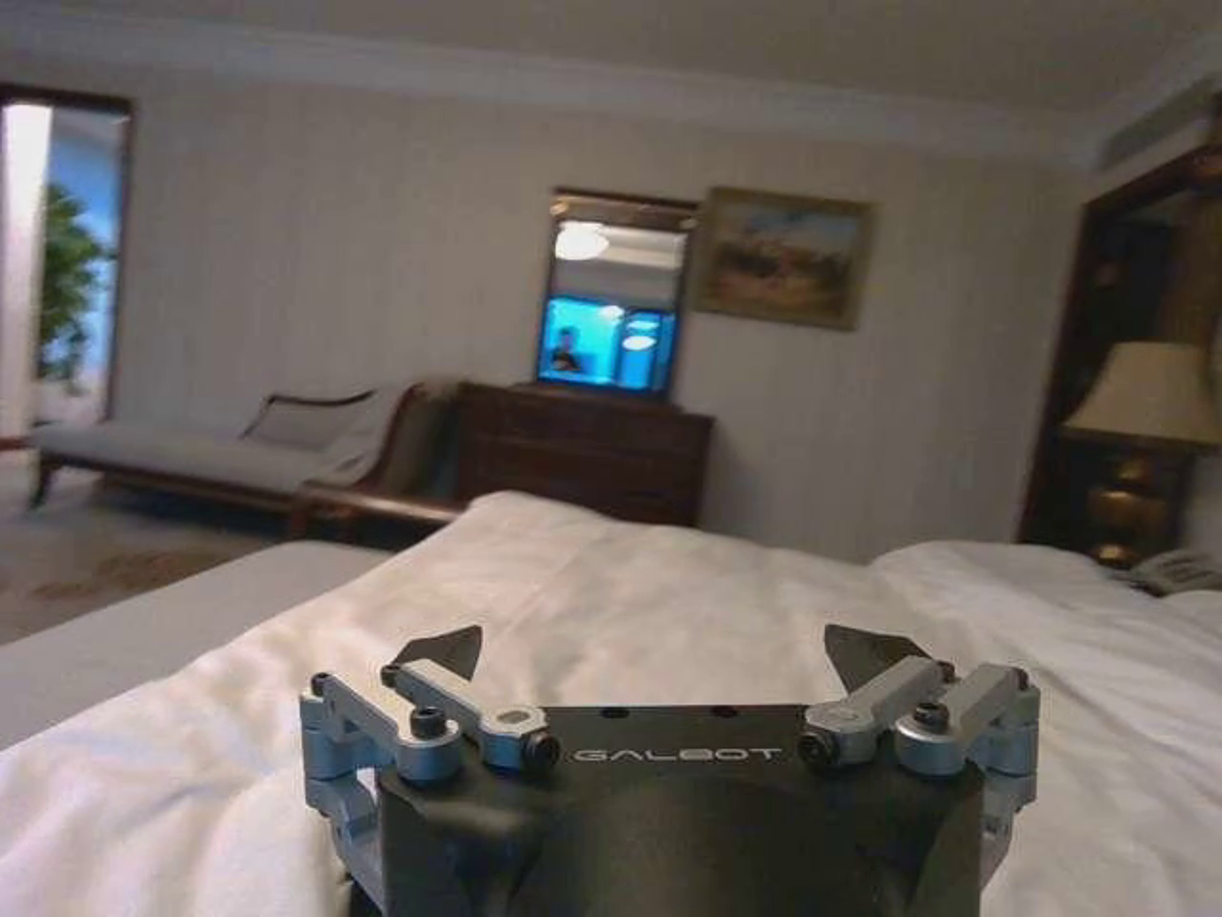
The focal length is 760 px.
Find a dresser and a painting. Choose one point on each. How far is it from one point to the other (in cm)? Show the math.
Dresser: at (621, 457), depth ≈ 326.9 cm
Painting: at (778, 256), depth ≈ 357.8 cm
Offset across the image ≈ 121.5 cm
Depth offset = 357.8 - 326.9 = 30.9 cm
Straight-line distance = √(offset across the image² + depth offset²) = √(121.5² + 30.9²) = 125.4 cm
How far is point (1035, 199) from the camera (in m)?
3.44
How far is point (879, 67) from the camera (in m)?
3.18
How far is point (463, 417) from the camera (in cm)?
332.9
